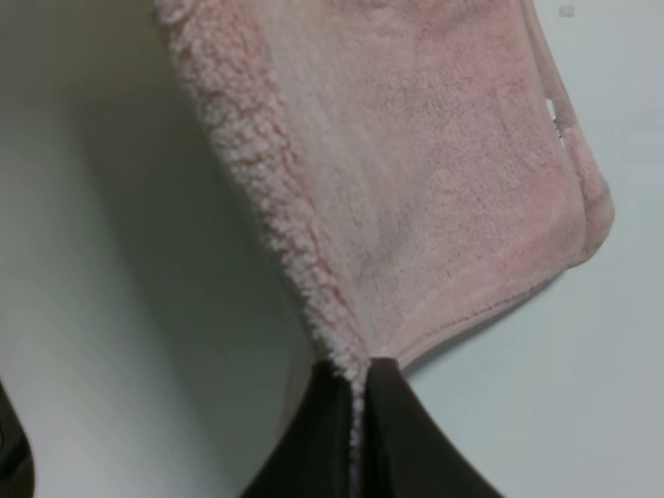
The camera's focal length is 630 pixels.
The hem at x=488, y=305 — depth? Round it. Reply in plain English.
I'd estimate 12 inches.

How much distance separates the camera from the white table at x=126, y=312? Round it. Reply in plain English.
The white table at x=126, y=312 sits about 11 inches away.

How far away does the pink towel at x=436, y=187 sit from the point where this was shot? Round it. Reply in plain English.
Depth: 12 inches.

